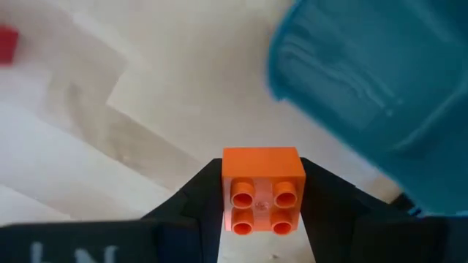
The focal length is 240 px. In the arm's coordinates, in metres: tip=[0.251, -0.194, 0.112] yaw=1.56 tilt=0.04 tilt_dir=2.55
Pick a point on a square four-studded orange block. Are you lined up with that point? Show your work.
Square four-studded orange block: at (262, 188)
Going straight down, the gripper lands at: (255, 171)
Offset right in the picture ≈ 0.000 m
Offset up in the picture ≈ 0.004 m
Picture right, in the arm's axes = (cos(yaw), sin(yaw)) = (cos(1.56), sin(1.56)) = (0.011, 1.000)
Picture up, in the arm's axes = (-sin(yaw), cos(yaw)) = (-1.000, 0.011)
Move = offset right * picture right + offset up * picture up = 0.000 * (0.011, 1.000) + 0.004 * (-1.000, 0.011) = (-0.004, 0.000) m
Goal = tip + move = (0.251, -0.194) + (-0.004, 0.000) = (0.247, -0.194) m
Length of the move = sqrt((-0.004)^2 + 0.000^2) = 0.004 m
Lined up (within 0.02 m)? 0.004 < 0.02, so yes
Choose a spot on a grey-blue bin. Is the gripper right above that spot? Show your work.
Grey-blue bin: at (373, 80)
Going straight down, the gripper lands at: (255, 171)
Offset right in the picture ≈ 0.127 m
Offset up in the picture ≈ 0.027 m
Picture right, in the arm's axes = (cos(yaw), sin(yaw)) = (cos(1.56), sin(1.56)) = (0.011, 1.000)
Picture up, in the arm's axes = (-sin(yaw), cos(yaw)) = (-1.000, 0.011)
Move = offset right * picture right + offset up * picture up = 0.127 * (0.011, 1.000) + 0.027 * (-1.000, 0.011) = (-0.026, 0.127) m
Goal = tip + move = (0.251, -0.194) + (-0.026, 0.127) = (0.225, -0.067) m
Length of the move = sqrt((-0.026)^2 + 0.127^2) = 0.130 m
Lined up (within 0.02 m)? 0.130 >= 0.02, so no
